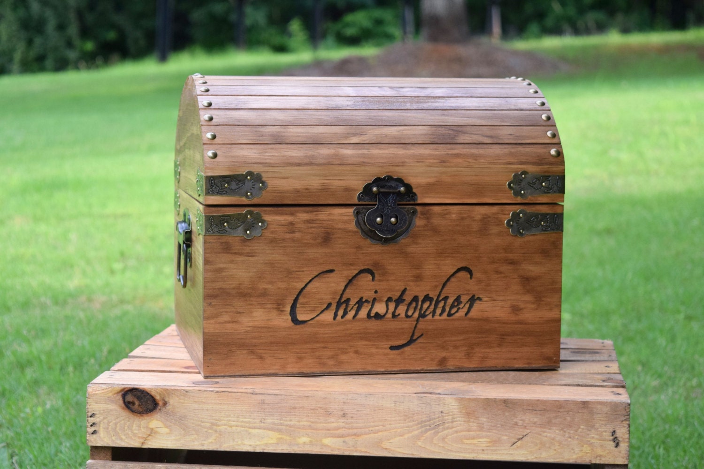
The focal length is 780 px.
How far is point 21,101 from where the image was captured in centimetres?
1284

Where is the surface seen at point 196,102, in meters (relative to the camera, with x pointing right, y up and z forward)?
(-0.40, 0.34, 2.00)

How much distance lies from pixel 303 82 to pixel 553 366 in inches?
41.5

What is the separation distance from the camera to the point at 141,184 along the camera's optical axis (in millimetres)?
6398

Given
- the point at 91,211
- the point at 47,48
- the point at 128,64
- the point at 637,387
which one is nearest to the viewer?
the point at 637,387

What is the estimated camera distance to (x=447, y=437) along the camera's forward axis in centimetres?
190

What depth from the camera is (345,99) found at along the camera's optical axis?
2088 millimetres

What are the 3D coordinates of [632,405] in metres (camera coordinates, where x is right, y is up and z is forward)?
(1.02, -0.62, 2.83)

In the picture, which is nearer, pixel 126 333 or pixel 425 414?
pixel 425 414

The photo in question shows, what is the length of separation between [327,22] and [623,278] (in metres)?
24.2

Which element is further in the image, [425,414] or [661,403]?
[661,403]

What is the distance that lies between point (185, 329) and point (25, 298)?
1.94m

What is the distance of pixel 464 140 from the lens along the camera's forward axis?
2020mm

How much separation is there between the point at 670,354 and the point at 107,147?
21.0 ft

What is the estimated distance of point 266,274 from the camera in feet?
6.41

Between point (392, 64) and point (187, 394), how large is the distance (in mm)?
11118

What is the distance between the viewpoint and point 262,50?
69.8ft

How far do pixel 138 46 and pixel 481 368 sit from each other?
25926 mm

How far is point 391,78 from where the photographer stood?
7.72 ft

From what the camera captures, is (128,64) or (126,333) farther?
(128,64)

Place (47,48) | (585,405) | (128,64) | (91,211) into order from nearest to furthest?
(585,405) < (91,211) < (128,64) < (47,48)

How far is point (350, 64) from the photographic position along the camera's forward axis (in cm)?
1288

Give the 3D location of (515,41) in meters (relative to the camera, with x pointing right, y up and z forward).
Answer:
(4.03, 4.77, 19.12)
